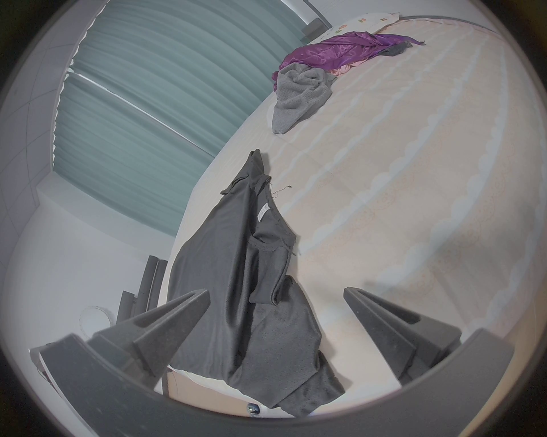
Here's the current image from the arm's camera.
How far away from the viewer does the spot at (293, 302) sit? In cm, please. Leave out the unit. 14.0
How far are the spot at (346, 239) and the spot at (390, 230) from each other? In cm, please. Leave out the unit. 4.3
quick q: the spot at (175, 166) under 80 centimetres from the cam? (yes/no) no
